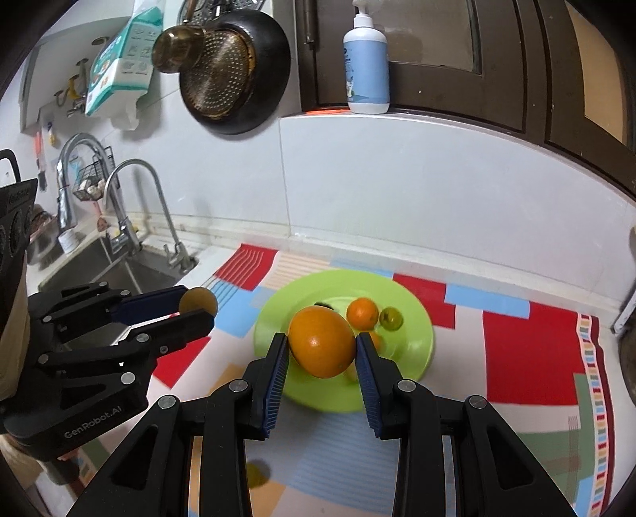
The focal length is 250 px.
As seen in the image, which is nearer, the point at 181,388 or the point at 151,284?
the point at 181,388

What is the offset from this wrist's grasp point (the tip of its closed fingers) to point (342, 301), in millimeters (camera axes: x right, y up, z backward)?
(27, -2, -210)

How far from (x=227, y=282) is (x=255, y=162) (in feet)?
0.673

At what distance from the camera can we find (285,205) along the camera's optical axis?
0.397m

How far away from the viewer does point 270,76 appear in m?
0.244

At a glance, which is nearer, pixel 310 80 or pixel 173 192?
pixel 310 80

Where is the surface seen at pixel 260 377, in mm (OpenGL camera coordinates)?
(-22, -36, -79)

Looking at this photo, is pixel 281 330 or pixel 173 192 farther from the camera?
pixel 173 192

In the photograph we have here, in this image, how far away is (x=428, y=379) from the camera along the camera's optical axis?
0.240 metres

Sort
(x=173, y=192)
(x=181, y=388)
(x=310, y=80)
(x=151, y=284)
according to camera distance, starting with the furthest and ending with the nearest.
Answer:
(x=173, y=192) > (x=151, y=284) > (x=310, y=80) > (x=181, y=388)

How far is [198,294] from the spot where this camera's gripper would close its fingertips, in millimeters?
82

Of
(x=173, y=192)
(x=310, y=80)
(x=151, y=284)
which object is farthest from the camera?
(x=173, y=192)

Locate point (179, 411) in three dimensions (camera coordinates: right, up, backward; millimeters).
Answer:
(-45, -44, -59)

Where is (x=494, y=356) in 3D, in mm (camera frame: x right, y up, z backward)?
(225, -107, -248)

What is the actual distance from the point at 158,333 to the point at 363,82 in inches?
13.28

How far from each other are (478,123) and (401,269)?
261 millimetres

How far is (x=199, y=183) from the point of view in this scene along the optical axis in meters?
0.438

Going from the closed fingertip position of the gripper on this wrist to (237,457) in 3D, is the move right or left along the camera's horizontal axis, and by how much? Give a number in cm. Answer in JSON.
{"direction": "left", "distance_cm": 2.2}

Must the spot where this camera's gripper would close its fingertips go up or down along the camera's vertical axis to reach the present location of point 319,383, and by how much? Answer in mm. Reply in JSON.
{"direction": "down", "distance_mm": 79}

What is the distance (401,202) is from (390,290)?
0.126 meters

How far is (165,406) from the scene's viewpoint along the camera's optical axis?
0.189 ft

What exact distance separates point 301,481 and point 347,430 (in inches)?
2.72

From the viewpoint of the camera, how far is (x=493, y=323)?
0.941 feet

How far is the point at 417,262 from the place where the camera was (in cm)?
34.7

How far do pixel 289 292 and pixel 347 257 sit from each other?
0.366 ft

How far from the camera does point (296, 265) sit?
0.405 m

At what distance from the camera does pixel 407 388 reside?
0.071 metres
